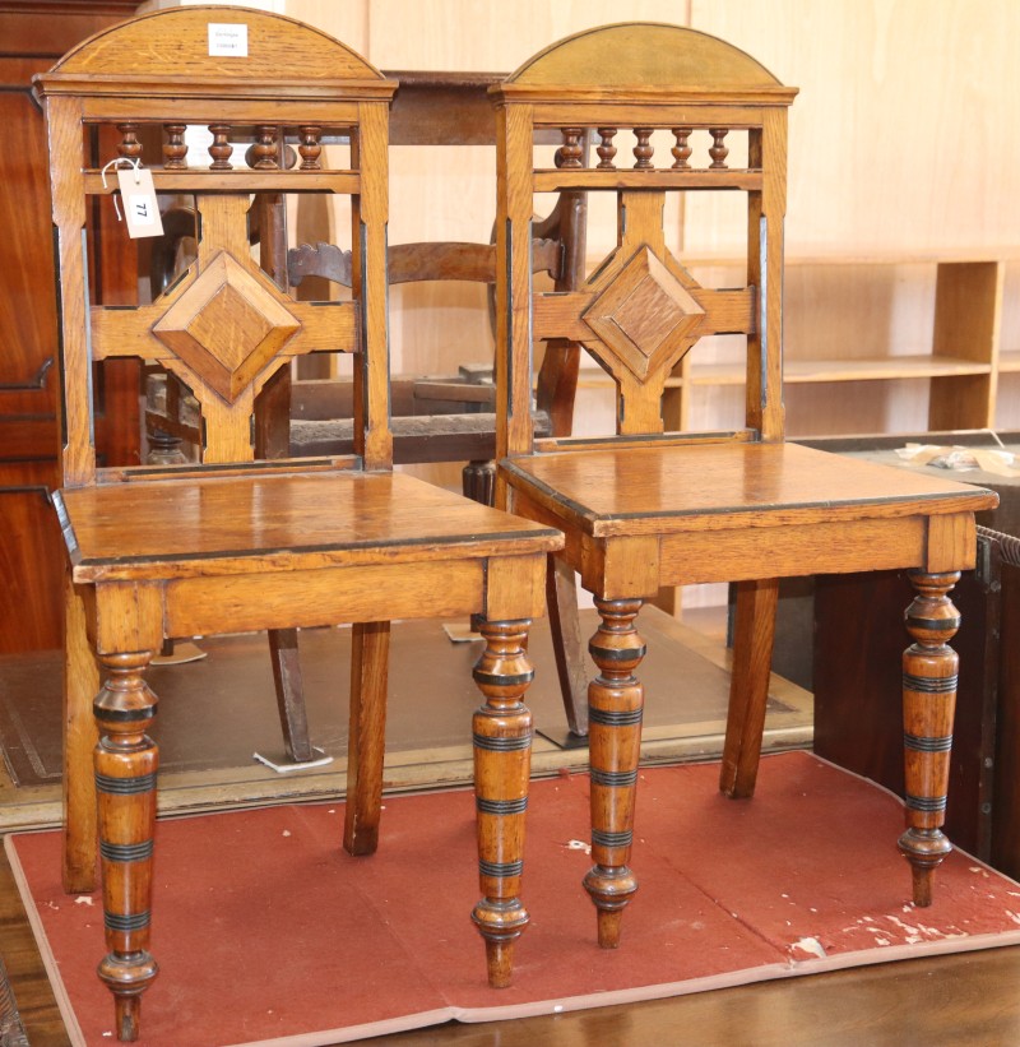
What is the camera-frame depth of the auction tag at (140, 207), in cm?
187.2
